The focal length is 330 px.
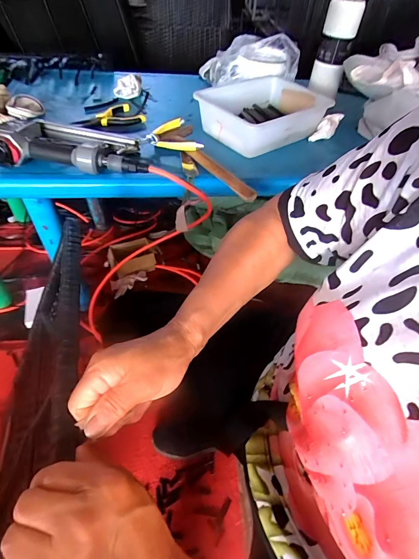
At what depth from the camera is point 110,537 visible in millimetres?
199

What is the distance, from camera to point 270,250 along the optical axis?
344 millimetres

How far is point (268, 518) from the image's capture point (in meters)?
0.320

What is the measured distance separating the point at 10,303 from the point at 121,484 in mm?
979

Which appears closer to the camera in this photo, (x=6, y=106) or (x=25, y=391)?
(x=25, y=391)

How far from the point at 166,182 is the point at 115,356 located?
43.9cm

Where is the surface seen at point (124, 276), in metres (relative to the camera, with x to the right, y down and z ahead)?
(-0.276, -0.010, 1.070)

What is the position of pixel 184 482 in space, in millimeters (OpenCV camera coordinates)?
(-55, 450, 734)

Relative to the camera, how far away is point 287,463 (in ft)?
1.037

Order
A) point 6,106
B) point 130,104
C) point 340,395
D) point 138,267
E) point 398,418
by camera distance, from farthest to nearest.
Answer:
point 138,267, point 130,104, point 6,106, point 340,395, point 398,418

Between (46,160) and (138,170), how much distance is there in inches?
6.85

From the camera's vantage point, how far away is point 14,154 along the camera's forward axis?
0.588 m

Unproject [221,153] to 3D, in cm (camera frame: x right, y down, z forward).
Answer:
(2.6, -26.4, 69.1)

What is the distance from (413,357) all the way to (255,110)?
787 millimetres

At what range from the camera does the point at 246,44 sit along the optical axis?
915 mm

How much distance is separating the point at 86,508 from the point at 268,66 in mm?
1038

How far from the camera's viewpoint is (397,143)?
0.242 meters

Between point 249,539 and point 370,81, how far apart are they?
102.4cm

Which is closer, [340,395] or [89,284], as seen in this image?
[340,395]

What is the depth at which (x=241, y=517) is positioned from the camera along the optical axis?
69.7cm

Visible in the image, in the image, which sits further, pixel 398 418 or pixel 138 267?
pixel 138 267

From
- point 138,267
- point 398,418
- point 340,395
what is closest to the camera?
point 398,418

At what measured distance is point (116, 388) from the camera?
25.0cm
